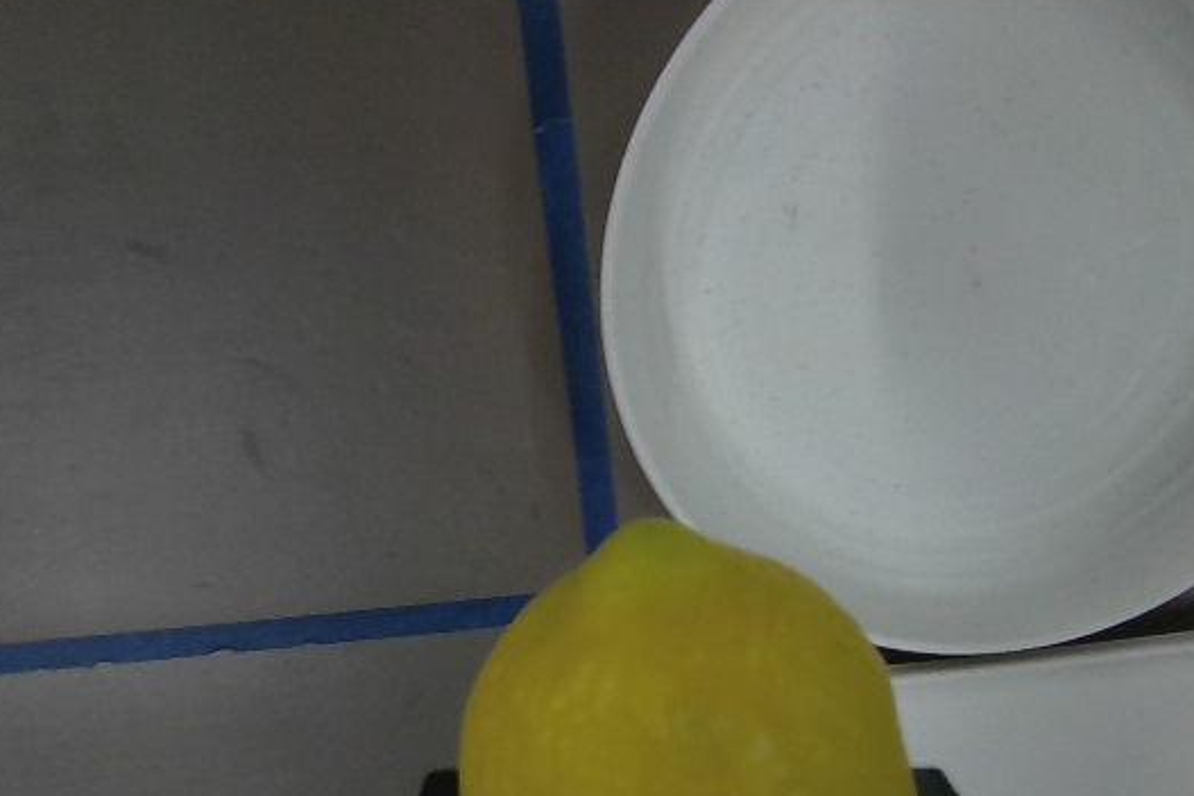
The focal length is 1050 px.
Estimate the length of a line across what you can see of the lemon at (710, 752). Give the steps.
Physical size ≈ 5.7 cm
Opposite edges: (461, 752), (905, 752)
Apparent size = 905 − 461 = 444 px
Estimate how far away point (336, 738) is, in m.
0.324
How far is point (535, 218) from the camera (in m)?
0.274
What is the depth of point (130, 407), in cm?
28.7
